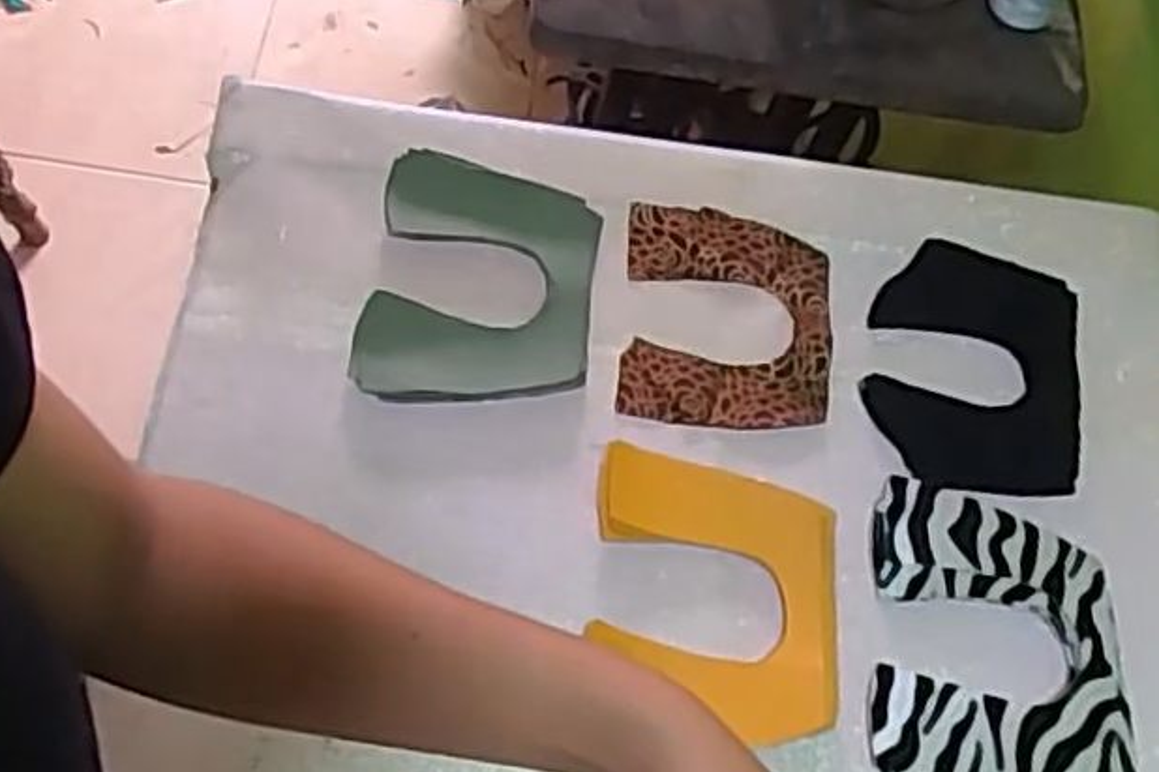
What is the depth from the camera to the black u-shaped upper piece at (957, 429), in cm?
68.6
